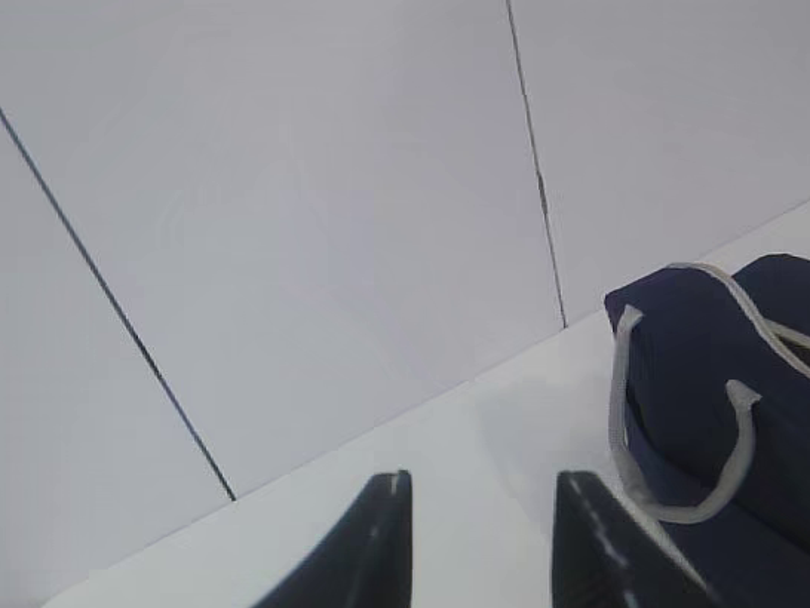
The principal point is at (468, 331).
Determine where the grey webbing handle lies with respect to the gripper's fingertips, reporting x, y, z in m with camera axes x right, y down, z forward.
[0.145, 0.002, 0.275]
